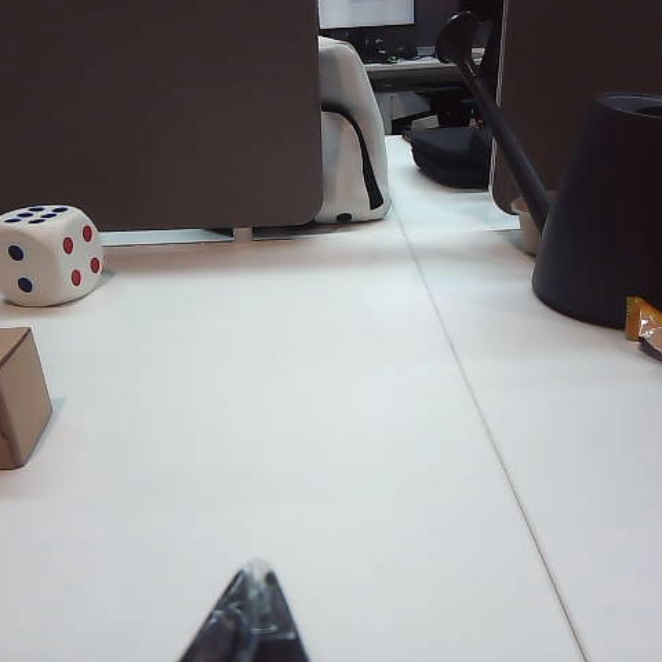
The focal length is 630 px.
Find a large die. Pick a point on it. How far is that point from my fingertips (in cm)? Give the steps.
Where the fingertips would meet: pixel (255, 573), depth ≈ 9.6 cm
Large die: pixel (44, 251), depth ≈ 58.7 cm
Forward = object depth - fingertip depth = 58.7 - 9.6 = 49.1 cm
Right of the fingertips ≈ -24.2 cm
Down from the fingertips ≈ -10.9 cm
Distance = √(forward² + right² + down²) = √(49.1² + (-24.2)² + (-10.9)²) = 55.8 cm
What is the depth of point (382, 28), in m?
3.722
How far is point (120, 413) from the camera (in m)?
0.441
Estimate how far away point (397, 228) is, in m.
0.810
